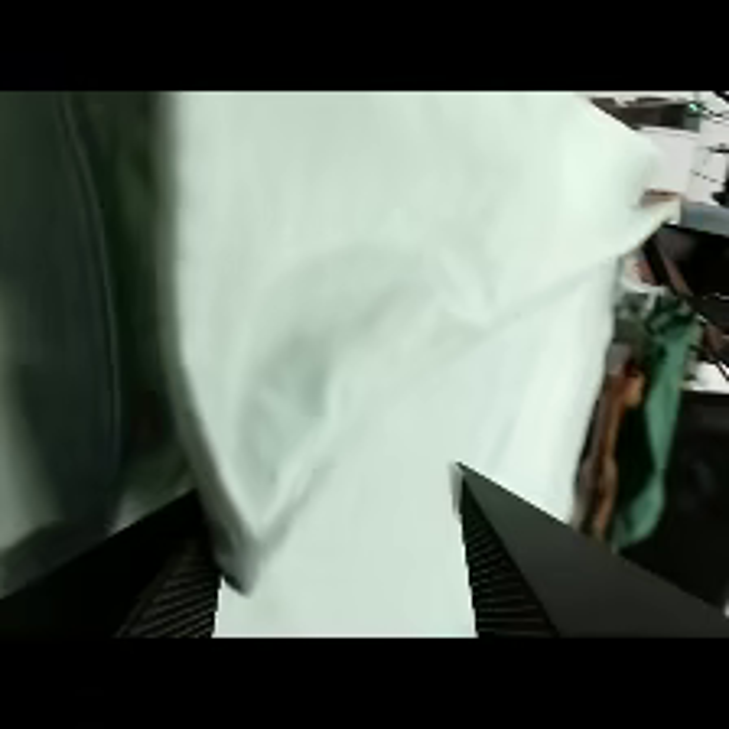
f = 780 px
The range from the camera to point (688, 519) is 5.7 feet.
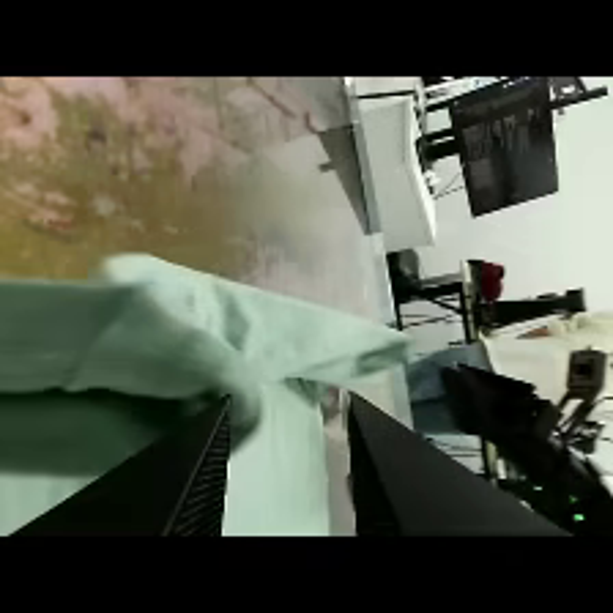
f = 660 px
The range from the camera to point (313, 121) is 3.0 feet.
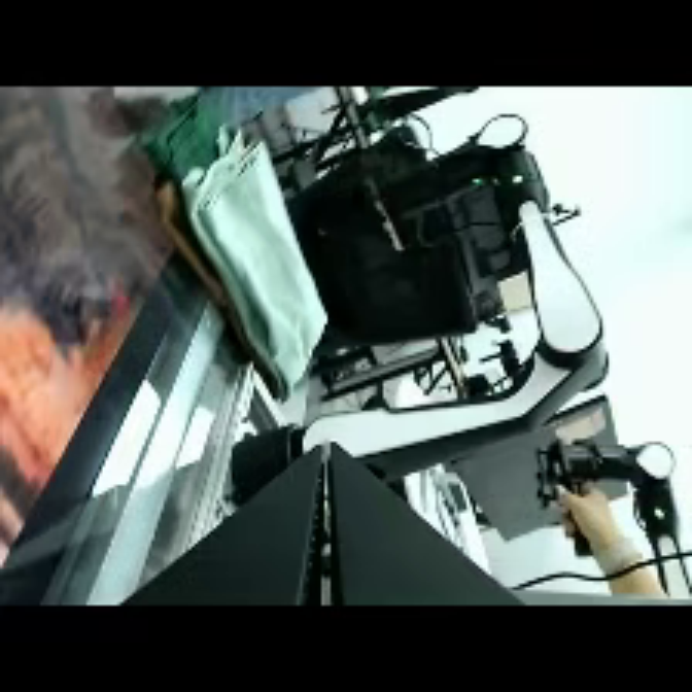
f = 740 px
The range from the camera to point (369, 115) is 8.4 feet.
